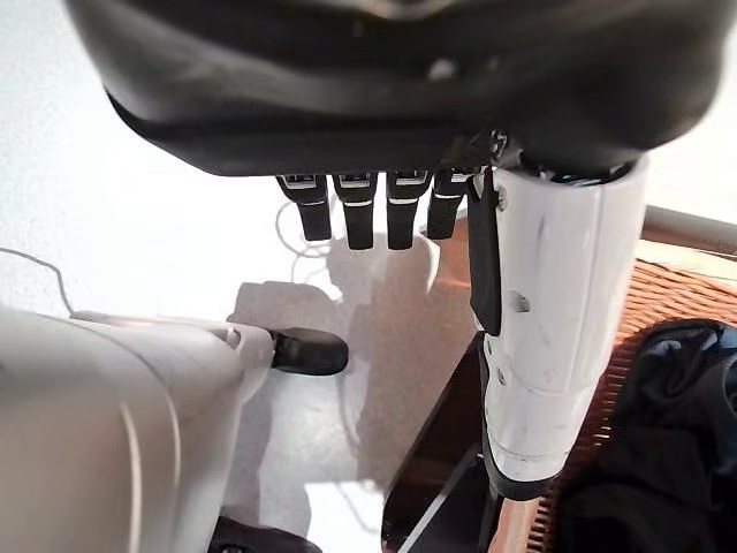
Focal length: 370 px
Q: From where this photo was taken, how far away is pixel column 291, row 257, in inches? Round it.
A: Close to 20 inches.
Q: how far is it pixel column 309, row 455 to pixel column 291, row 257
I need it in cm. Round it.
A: approx 27 centimetres
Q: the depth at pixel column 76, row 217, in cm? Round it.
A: Somewhere near 49 centimetres.
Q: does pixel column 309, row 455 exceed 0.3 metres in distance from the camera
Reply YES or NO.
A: YES
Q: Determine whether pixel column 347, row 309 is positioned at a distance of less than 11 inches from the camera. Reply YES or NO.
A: NO
